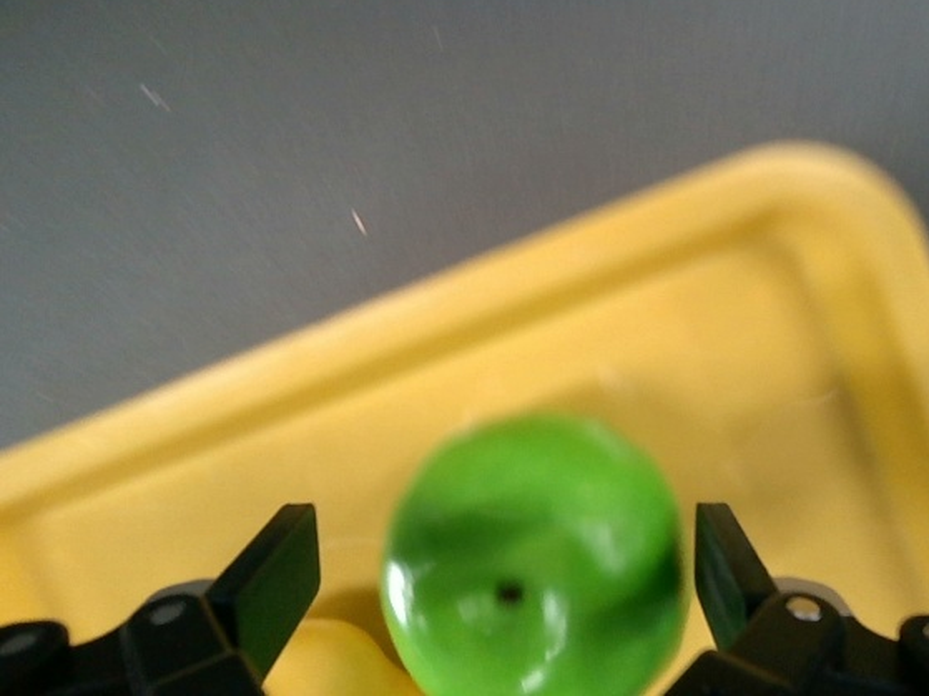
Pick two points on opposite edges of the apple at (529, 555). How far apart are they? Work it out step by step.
Physical span ≈ 7.2 cm
Edges: (384, 555), (682, 555)
Apparent span = 682 - 384 = 298 px
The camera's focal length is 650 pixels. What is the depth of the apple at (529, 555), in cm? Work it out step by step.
Depth = focal length · physical span / apparent span = 650 · 7.2 / 298 = 15.7 cm
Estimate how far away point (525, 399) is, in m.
0.20
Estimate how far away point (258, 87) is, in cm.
20.3
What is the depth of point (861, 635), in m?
0.10
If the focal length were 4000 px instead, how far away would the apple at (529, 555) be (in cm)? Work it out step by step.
Depth = focal length · physical span / apparent span = 4000 · 7.2 / 298 = 96.6 cm
